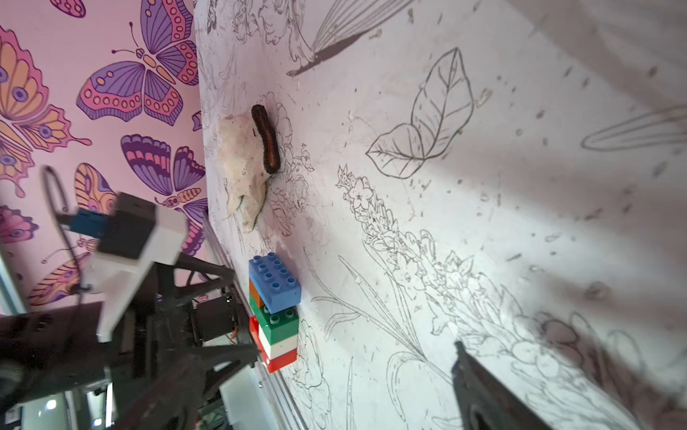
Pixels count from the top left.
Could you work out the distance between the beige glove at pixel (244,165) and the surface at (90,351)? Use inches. ~8.3 inches
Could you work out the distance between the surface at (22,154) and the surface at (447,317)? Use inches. ~28.5 inches
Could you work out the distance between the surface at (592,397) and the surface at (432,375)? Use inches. ~2.6 inches
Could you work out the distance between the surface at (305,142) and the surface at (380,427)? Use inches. ~7.9 inches
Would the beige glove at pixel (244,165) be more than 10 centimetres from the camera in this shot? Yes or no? yes
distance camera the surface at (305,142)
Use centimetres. ~21.6 centimetres
